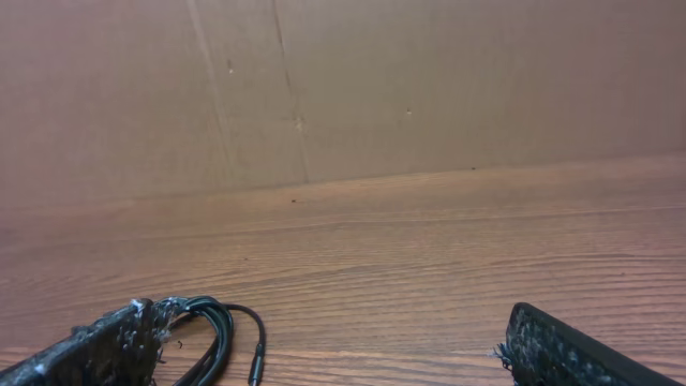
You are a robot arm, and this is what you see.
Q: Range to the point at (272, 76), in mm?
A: 589 mm
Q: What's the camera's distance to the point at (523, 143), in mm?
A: 577 mm
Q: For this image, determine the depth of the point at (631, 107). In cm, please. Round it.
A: 53 cm
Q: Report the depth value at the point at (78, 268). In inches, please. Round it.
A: 20 in
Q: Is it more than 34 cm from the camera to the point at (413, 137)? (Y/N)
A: Y
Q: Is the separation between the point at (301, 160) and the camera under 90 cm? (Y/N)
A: Y
